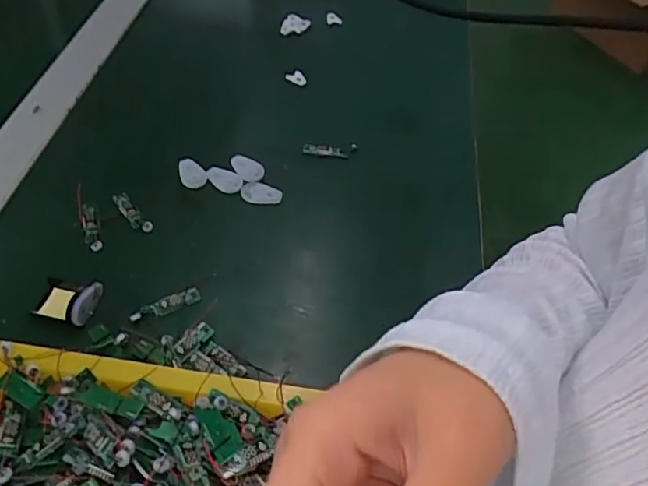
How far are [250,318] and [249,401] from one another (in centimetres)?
8.4

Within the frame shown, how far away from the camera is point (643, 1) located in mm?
1760

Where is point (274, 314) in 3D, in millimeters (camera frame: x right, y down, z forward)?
(-37, 53, 425)

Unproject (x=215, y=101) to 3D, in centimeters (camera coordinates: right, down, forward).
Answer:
(-11.7, -15.3, 61.1)

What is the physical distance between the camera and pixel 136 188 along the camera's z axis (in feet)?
1.625

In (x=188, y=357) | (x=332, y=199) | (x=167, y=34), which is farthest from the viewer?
(x=167, y=34)

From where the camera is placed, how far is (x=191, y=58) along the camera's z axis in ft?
1.951

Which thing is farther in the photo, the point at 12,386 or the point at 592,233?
the point at 12,386

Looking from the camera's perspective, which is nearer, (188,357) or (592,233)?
(592,233)

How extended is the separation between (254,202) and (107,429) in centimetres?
23.5

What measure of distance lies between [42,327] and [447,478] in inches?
13.39

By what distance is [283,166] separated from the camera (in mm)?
535

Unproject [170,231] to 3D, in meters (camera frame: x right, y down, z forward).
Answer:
(-0.125, -0.009, 0.466)

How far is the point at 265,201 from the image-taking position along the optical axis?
50.0 cm

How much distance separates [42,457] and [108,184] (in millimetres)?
251

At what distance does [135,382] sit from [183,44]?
39.3cm

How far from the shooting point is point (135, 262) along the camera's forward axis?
1.440ft

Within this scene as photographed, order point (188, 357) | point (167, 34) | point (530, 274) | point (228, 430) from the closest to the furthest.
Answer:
point (530, 274), point (228, 430), point (188, 357), point (167, 34)

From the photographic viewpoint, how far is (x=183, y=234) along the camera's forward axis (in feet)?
1.518

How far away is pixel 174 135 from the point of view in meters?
0.632

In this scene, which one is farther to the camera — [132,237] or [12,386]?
[132,237]

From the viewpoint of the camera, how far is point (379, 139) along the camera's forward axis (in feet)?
2.222

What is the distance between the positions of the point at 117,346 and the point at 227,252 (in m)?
0.110
